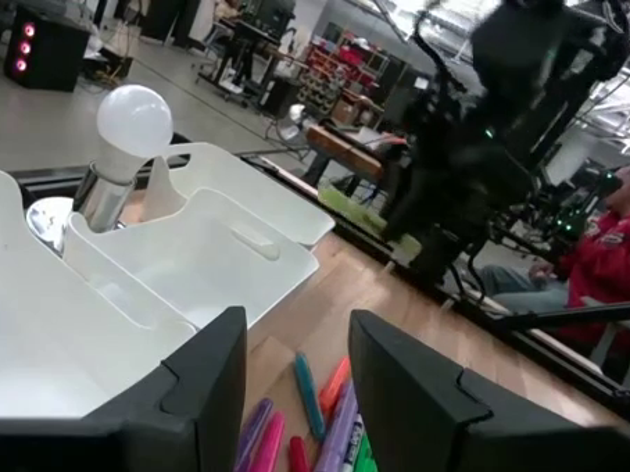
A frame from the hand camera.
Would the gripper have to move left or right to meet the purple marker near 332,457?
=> right
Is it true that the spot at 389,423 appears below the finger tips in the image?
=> yes
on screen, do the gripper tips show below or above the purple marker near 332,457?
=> above
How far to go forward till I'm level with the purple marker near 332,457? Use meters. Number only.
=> 0.148
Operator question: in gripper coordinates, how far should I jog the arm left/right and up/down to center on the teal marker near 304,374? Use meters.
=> right 0.022, then down 0.174
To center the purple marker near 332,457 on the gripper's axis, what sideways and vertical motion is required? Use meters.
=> right 0.035, then down 0.183
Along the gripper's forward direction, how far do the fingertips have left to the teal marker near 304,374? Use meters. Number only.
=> 0.234
